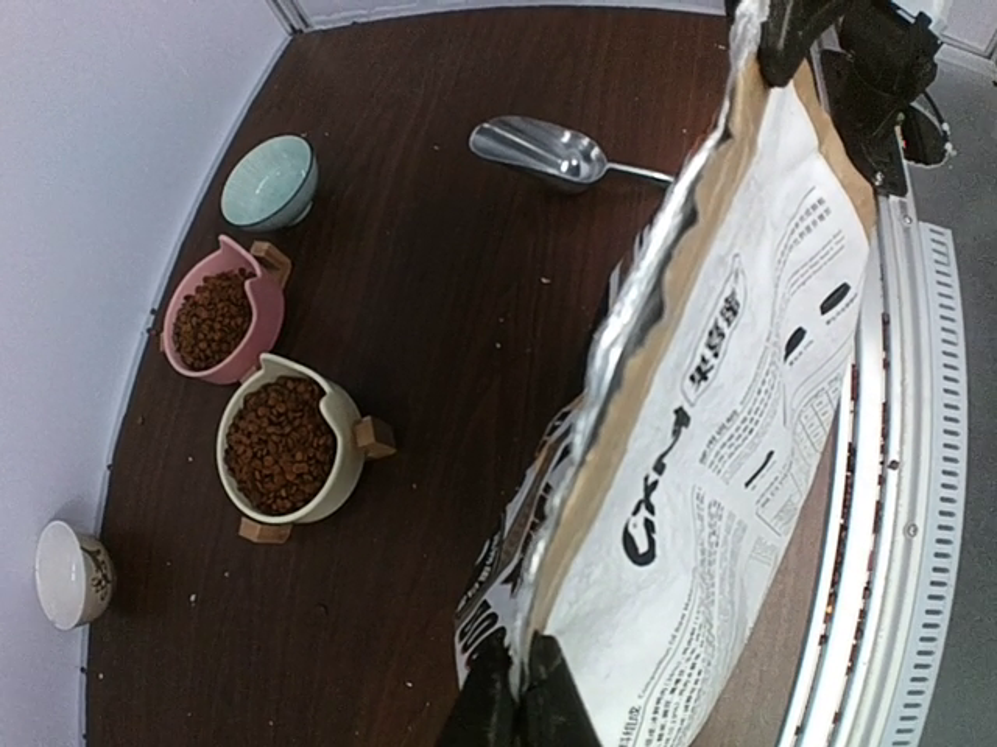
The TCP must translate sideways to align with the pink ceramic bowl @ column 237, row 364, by 10 inches to the left.
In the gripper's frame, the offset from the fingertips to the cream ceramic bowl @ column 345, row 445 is 5 inches to the left, 4 inches down and 10 inches forward.
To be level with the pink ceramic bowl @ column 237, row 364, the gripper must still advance 13 inches.
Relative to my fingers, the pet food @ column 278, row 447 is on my left.
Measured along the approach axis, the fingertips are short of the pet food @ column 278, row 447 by 10 inches.
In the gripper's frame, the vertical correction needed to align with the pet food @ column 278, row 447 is 4 inches down.
